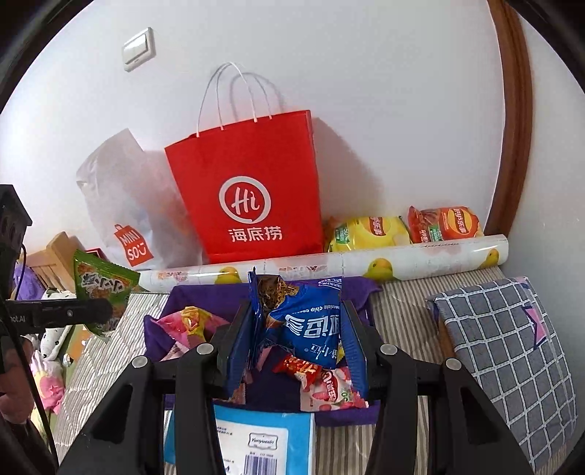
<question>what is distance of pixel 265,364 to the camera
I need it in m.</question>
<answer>0.274 m</answer>
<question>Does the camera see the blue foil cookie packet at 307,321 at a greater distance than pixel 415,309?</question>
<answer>no</answer>
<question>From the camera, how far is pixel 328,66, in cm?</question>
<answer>29.2 cm</answer>
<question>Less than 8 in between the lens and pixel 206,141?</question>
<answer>no</answer>
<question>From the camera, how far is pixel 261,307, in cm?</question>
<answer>11.4 cm</answer>
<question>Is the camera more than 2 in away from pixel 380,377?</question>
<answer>yes</answer>
